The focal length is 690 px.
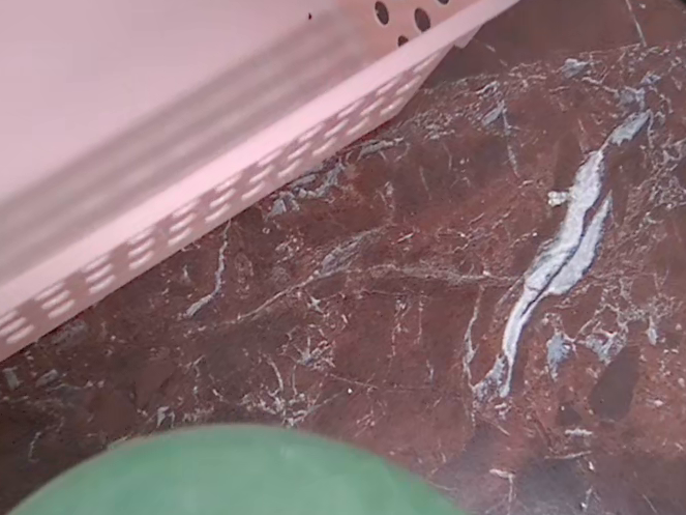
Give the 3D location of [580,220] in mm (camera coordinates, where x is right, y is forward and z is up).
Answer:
(90, 292, 13)

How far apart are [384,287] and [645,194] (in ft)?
0.379

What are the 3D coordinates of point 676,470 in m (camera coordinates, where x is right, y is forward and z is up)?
(0.119, 0.276, -0.074)

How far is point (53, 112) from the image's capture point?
24.5cm

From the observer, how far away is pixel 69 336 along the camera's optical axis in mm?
229

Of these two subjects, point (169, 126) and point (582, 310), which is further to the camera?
point (582, 310)

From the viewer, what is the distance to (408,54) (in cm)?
19.2

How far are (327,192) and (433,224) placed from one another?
4.2 centimetres

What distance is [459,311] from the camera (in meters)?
0.269

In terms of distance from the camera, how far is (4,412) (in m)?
0.217

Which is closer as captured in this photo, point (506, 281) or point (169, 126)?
point (169, 126)

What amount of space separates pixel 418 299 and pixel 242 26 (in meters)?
0.120

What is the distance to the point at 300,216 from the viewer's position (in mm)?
263

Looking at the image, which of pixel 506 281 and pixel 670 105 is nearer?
pixel 506 281

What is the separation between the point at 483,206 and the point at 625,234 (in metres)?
0.058

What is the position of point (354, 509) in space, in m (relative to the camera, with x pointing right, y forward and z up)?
(0.001, 0.074, -0.025)

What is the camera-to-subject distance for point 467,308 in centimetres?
27.1

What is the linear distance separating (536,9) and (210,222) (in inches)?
6.65

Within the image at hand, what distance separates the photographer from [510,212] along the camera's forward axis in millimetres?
285

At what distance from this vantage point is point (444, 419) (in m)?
0.258

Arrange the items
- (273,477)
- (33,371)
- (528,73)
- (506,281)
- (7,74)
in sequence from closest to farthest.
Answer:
(273,477) < (33,371) < (7,74) < (506,281) < (528,73)

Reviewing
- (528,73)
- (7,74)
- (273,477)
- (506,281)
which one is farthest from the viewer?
(528,73)

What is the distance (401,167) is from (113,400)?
0.137 meters
